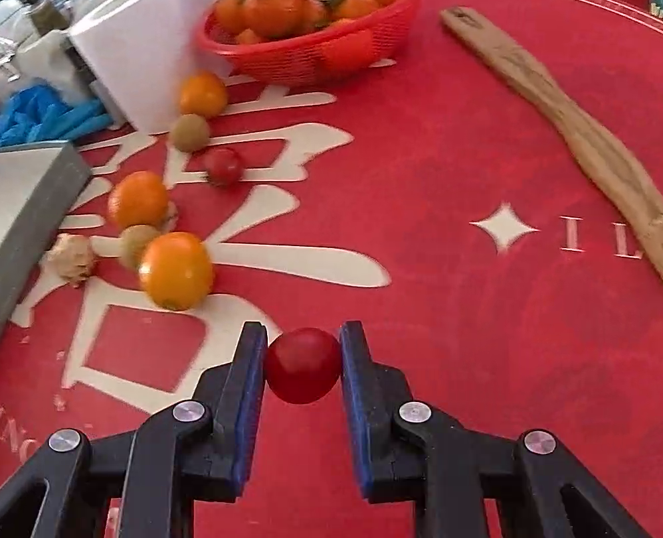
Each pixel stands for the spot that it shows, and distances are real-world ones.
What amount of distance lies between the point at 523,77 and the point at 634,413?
7.39 inches

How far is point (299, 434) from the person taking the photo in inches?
5.77

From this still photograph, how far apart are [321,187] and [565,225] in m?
0.121

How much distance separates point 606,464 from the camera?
0.110m

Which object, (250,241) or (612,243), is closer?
(612,243)

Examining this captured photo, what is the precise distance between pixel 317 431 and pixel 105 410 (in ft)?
0.343

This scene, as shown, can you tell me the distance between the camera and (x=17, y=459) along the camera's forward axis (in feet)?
0.525

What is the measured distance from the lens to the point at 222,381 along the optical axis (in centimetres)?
9.1

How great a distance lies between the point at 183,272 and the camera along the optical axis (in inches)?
6.58

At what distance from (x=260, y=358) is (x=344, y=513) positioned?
7.3 cm

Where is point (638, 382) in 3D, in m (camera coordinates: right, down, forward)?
(0.117, 0.046, 0.121)

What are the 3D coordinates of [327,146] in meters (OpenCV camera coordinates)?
(-0.002, -0.068, 0.221)

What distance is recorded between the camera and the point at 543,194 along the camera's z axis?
17.2cm

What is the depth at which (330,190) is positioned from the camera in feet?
0.668

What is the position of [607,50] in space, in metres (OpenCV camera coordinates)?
(0.202, -0.148, 0.213)

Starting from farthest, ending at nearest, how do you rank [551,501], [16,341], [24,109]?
[24,109]
[16,341]
[551,501]

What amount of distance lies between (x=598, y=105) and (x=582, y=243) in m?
0.102

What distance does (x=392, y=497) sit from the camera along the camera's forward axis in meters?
0.069

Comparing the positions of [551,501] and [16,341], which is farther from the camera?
[16,341]

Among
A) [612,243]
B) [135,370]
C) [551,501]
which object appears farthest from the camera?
[135,370]

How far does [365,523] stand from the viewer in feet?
0.407

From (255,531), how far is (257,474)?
23 millimetres

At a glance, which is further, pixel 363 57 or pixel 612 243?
pixel 363 57
